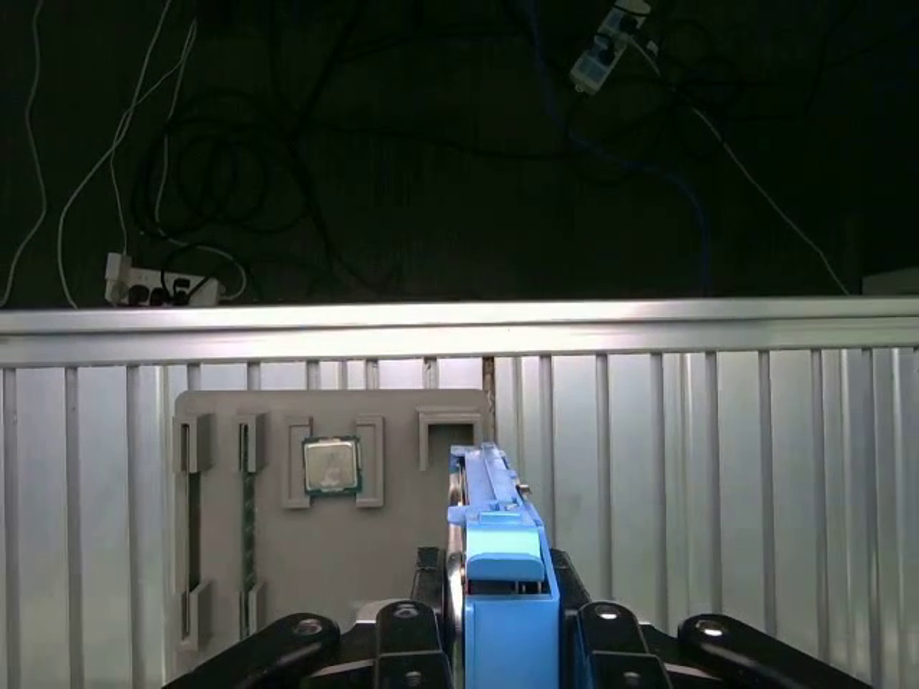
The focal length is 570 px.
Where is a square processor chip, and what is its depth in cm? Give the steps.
Pixel: (332, 467)
Edge pixels: (331, 437), (333, 495)
Apparent span = sqrt((333 - 331)^2 + (495 - 437)^2) = 58 px
Actual span ≈ 3.7 cm
Depth = focal length * actual span / apparent span = 570 * 3.7 / 58 = 36.4 cm
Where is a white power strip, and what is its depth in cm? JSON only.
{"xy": [158, 289], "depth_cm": 116.5}
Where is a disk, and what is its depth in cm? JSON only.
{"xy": [498, 553], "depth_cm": 12.8}
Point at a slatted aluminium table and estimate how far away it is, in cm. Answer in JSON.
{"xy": [718, 472], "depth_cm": 40.4}
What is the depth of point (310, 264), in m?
1.210
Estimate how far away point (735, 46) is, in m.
1.269
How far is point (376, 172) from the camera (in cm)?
121.9
